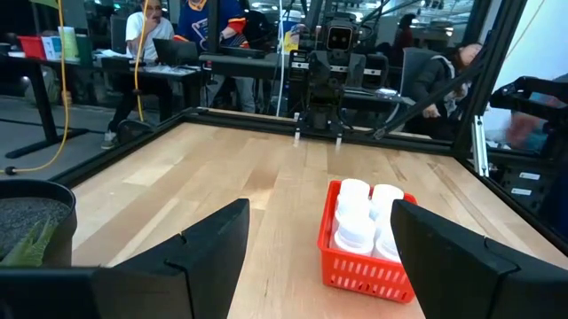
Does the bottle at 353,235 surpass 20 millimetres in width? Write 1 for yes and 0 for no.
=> 1
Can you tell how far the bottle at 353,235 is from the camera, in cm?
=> Approximately 29.4 centimetres.
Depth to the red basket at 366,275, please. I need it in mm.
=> I'd estimate 287 millimetres.
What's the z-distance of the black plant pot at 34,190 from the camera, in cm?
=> About 25.4 centimetres.
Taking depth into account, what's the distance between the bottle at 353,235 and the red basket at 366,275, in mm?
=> The distance is about 41 millimetres.
